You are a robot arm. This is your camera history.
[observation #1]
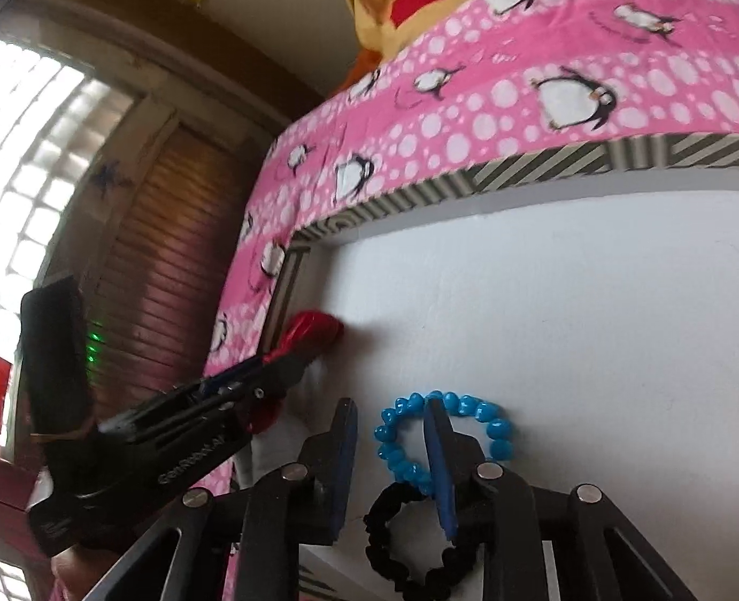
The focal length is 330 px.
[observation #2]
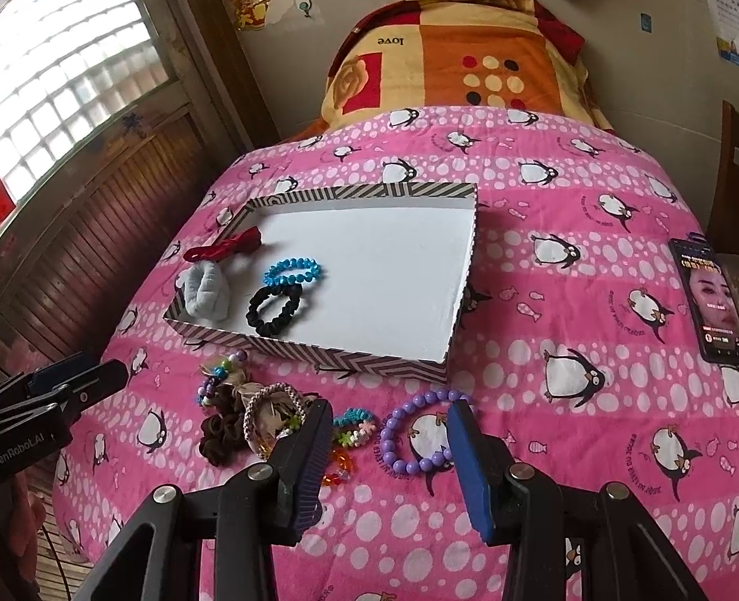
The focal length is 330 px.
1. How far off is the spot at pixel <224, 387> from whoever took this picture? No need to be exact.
26 centimetres
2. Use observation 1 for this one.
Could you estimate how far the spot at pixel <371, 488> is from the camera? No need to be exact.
16 centimetres
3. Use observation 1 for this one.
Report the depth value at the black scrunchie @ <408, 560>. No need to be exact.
12 centimetres
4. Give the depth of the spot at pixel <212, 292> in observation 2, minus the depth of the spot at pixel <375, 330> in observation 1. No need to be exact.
14 centimetres
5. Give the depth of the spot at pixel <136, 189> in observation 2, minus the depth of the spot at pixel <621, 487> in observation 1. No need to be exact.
48 centimetres
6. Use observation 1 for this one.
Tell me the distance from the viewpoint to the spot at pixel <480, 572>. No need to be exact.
10 centimetres
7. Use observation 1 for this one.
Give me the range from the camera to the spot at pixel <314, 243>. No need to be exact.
26 centimetres
